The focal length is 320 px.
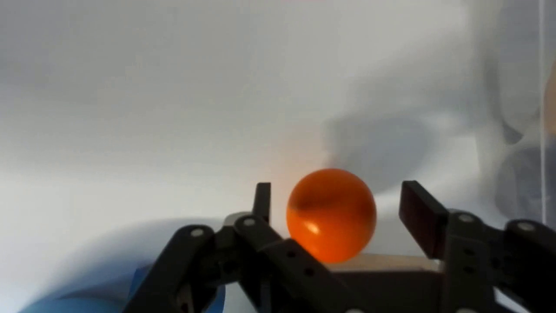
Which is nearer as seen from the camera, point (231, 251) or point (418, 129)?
point (231, 251)

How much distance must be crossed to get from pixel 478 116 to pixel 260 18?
0.164 meters

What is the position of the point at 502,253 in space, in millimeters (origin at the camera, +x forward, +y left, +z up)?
(113, -79, -34)

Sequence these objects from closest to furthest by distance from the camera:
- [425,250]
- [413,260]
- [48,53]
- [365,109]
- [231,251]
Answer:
[231,251] → [425,250] → [48,53] → [365,109] → [413,260]

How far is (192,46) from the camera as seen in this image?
0.170m

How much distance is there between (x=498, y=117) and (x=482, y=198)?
2.68 inches

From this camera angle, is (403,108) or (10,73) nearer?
(10,73)

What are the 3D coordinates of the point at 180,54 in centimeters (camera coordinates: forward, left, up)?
(17.0, 5.3, 5.5)

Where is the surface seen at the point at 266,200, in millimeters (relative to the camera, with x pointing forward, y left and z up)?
(140, 6, -19)

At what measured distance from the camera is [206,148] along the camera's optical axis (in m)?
0.195

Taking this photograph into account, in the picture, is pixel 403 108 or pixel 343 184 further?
pixel 403 108

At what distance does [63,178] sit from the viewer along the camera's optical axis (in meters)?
0.185

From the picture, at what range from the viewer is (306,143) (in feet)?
0.677

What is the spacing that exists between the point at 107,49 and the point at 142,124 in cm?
4.2

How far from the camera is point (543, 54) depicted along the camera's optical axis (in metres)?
0.198

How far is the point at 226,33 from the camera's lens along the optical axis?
0.559ft

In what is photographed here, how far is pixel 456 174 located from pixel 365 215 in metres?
0.117

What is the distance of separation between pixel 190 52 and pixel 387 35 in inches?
4.49

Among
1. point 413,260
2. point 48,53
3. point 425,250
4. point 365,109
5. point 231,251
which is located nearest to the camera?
point 231,251

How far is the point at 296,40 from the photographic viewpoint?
0.587 feet

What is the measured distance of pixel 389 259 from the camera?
0.260m

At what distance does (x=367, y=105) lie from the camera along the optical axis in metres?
0.204

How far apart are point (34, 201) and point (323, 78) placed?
0.610 feet
